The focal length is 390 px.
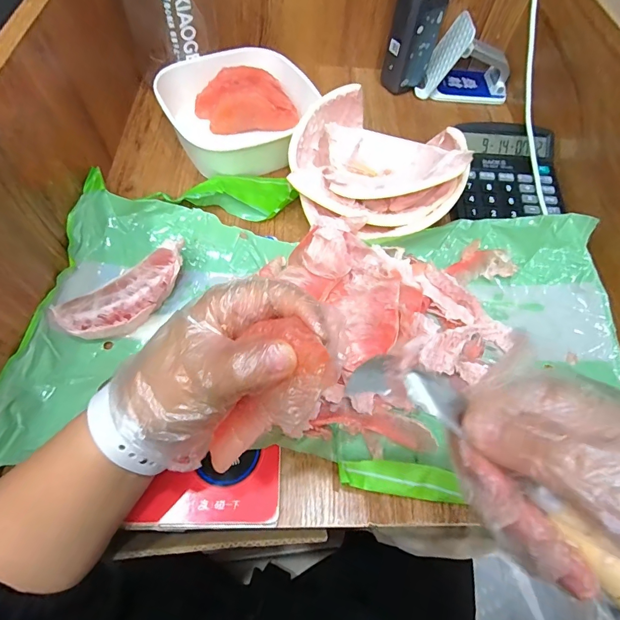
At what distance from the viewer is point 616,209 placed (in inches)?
14.01

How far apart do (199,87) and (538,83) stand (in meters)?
0.421

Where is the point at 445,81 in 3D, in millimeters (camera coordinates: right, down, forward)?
(194, -326, 555)

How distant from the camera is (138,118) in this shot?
19.02 inches

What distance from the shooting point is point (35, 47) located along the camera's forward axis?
301 millimetres

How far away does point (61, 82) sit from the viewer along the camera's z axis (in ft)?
1.094

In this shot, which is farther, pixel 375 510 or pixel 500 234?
pixel 500 234

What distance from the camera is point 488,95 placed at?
1.803 ft

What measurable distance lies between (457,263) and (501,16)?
0.394m

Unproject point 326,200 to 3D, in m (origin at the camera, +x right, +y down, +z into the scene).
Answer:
(0.015, -0.103, 0.366)

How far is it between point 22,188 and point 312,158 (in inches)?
10.20

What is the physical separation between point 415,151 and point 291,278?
18.6 centimetres

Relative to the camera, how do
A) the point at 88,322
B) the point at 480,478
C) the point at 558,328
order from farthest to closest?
the point at 558,328 → the point at 88,322 → the point at 480,478

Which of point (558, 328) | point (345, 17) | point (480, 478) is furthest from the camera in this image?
point (345, 17)

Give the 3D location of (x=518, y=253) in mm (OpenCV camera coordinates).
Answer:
(202, -54, 375)

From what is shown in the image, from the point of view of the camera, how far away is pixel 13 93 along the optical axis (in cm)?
27.4

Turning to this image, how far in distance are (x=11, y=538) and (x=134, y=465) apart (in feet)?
0.226

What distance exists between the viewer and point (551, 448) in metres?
0.140

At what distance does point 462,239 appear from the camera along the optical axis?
15.02 inches

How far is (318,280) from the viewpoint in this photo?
0.324 metres

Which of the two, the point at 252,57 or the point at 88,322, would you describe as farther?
the point at 252,57

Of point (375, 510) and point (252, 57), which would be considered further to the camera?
point (252, 57)

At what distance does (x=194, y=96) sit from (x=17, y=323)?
33.5 centimetres
